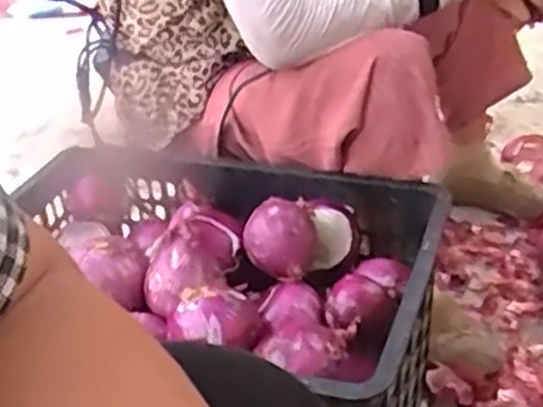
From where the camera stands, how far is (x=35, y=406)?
0.29m

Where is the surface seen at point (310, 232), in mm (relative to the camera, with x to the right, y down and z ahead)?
(39, 30, 810)

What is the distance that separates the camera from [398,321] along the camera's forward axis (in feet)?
2.24

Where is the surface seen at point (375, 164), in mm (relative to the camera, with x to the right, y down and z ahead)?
(115, -43, 880)

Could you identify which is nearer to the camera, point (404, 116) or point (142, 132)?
point (404, 116)

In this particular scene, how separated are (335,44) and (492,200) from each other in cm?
55.9

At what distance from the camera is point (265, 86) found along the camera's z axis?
3.057ft

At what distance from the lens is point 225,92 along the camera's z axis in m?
0.97

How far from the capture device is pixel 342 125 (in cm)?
86.5

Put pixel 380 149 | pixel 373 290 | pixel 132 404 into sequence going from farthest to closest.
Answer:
pixel 380 149, pixel 373 290, pixel 132 404

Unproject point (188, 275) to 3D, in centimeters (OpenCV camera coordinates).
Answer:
(-7.8, 6.8, 74.7)

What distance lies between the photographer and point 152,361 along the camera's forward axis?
0.31 metres

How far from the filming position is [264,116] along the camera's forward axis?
944 millimetres

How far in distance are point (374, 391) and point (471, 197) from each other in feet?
2.46

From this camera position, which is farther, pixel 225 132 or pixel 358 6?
pixel 225 132

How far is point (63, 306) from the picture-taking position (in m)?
0.32

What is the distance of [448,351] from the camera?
3.383 feet

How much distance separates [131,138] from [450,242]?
527 mm

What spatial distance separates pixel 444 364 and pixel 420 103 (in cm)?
35.4

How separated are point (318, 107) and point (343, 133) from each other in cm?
4.2

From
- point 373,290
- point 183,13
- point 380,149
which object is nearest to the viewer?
point 373,290

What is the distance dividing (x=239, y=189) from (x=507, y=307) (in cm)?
43.6

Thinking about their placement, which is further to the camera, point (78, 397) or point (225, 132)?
point (225, 132)
